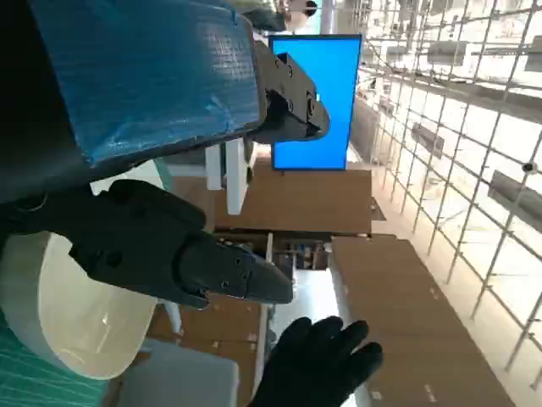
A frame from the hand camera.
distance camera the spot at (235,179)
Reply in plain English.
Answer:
In camera coordinates, the spot at (235,179) has a depth of 147.2 centimeters.
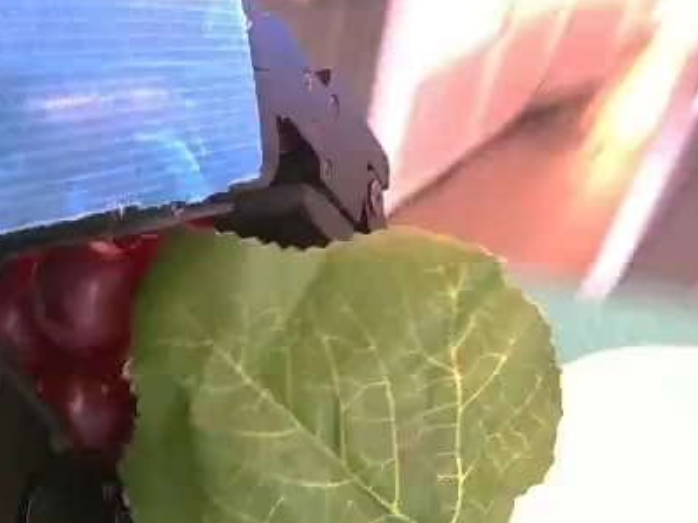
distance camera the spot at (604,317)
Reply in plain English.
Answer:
In camera coordinates, the spot at (604,317) has a depth of 38.5 centimeters.
